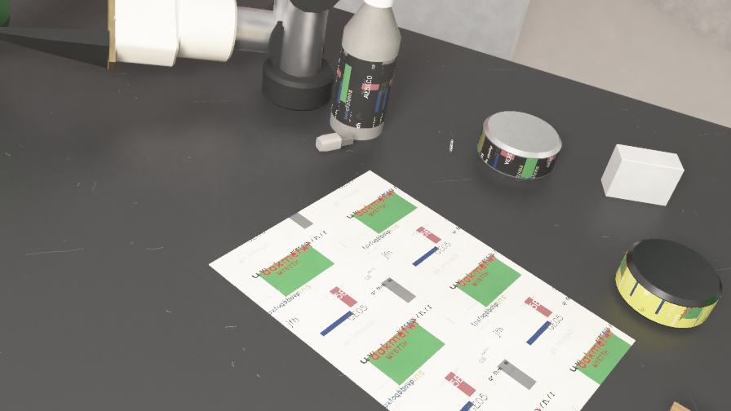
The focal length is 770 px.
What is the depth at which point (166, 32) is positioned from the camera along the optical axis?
2.523 feet

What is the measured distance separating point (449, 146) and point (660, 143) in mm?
269

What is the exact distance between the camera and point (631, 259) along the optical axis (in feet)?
2.223

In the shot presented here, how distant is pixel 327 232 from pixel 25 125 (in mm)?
315

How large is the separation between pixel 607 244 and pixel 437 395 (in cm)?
27.1

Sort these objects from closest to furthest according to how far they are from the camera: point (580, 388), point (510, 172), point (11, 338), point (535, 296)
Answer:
point (11, 338)
point (580, 388)
point (535, 296)
point (510, 172)

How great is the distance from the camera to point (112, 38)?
2.480ft

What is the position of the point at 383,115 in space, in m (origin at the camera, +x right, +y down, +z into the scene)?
(0.018, -0.095, 0.812)

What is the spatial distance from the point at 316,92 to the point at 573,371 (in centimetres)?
39.8

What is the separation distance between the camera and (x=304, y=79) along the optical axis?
0.826m

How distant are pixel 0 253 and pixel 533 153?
501 mm

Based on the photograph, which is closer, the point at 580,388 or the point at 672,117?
the point at 580,388

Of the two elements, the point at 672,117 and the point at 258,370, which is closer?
the point at 258,370

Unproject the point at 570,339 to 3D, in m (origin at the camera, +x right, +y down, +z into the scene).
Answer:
(0.170, 0.111, 0.638)

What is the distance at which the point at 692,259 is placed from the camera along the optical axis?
69.0 cm

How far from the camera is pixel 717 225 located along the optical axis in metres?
0.799

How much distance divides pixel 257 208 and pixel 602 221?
1.127 ft

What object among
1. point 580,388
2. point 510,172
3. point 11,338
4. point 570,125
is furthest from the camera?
point 570,125

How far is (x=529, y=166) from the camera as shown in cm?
79.2

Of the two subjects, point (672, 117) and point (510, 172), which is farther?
point (672, 117)

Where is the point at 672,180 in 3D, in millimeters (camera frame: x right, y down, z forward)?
(315, -25, 789)

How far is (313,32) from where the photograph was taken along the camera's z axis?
0.797 metres

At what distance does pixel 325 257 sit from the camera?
0.668 meters
